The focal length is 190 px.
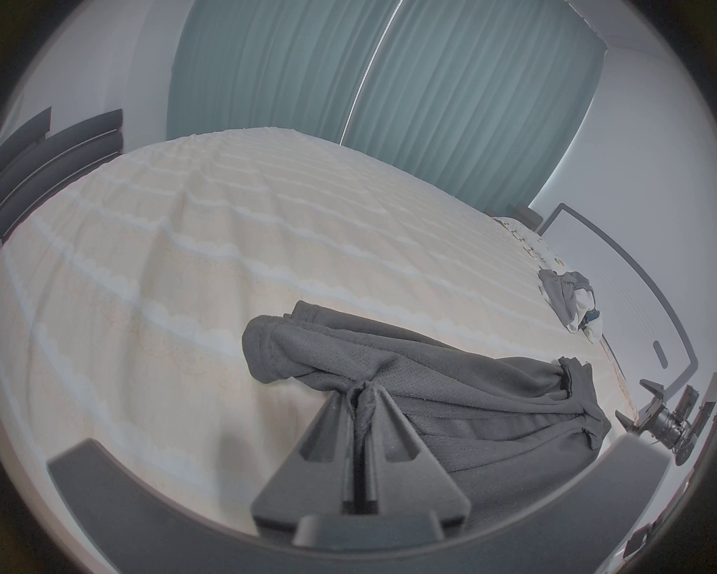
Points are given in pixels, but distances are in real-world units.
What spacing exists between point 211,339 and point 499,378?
0.224 m

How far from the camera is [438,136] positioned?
3.609ft

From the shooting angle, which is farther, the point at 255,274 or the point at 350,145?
the point at 350,145

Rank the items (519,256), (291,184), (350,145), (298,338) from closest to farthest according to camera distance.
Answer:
(298,338), (291,184), (519,256), (350,145)

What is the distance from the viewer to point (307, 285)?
0.542 ft

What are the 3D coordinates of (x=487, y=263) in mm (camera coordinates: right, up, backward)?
(308, 56, -402)

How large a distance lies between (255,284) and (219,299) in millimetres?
31

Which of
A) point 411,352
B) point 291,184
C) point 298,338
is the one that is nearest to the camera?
point 298,338

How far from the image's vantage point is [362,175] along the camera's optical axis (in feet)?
1.691

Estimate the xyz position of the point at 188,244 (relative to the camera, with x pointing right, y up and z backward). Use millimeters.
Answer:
(-153, 39, -140)

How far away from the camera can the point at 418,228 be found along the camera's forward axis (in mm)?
362

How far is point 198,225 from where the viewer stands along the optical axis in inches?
6.27

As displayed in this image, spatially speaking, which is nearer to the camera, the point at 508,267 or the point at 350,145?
the point at 508,267

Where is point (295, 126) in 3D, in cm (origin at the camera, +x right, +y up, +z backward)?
(-44.5, 114.9, -111.0)

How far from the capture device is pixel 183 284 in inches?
4.59

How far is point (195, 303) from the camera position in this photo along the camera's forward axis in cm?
11.3

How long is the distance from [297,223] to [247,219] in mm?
59

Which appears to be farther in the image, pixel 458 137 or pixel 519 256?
pixel 458 137

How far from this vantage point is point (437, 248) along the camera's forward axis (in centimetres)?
32.8

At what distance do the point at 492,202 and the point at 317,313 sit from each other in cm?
190.4

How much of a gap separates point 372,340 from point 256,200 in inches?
9.25

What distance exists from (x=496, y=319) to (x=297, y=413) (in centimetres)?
28.1

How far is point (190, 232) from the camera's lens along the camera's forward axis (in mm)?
150
